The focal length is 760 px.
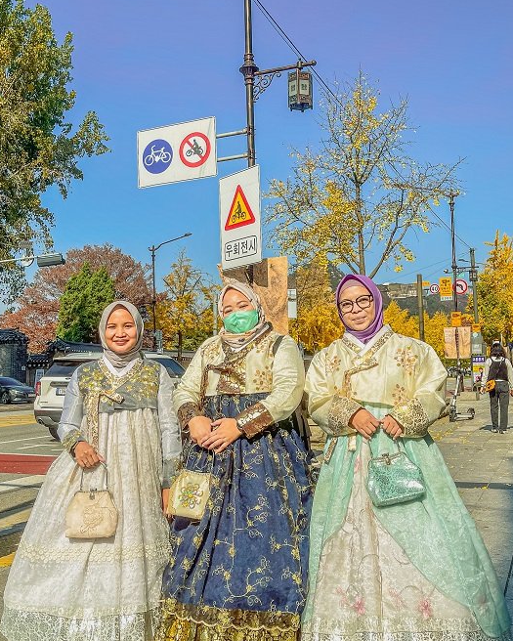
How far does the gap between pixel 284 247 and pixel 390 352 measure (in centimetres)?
1211

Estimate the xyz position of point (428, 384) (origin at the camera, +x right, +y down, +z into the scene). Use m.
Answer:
(0.80, 0.30, 3.53)

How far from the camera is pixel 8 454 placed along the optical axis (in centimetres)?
1412

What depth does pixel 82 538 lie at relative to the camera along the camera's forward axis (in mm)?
3491

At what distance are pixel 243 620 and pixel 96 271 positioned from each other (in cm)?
6221

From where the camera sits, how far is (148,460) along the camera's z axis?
3.75 metres

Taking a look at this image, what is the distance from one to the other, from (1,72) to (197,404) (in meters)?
30.4

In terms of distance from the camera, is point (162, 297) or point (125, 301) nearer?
point (125, 301)

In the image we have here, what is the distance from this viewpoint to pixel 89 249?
6831cm

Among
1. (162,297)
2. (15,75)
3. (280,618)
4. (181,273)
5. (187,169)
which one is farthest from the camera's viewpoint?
(162,297)

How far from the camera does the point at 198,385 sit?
12.5 feet

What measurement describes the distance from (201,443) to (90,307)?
59320mm

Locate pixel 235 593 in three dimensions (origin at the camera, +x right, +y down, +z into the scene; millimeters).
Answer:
(-92, 1172, 3245)

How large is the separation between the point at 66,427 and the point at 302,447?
47.0 inches

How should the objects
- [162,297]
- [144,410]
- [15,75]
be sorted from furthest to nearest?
[162,297] > [15,75] > [144,410]

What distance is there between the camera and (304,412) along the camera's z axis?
3.84 metres

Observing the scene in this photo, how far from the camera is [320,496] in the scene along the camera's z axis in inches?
135

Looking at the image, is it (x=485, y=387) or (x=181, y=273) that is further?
(x=181, y=273)

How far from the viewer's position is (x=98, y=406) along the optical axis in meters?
3.79

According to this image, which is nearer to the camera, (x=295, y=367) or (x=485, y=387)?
(x=295, y=367)

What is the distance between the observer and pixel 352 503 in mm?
3346

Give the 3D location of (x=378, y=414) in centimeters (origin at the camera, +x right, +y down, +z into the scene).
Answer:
(57, 44, 351)

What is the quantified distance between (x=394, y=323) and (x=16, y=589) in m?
40.1
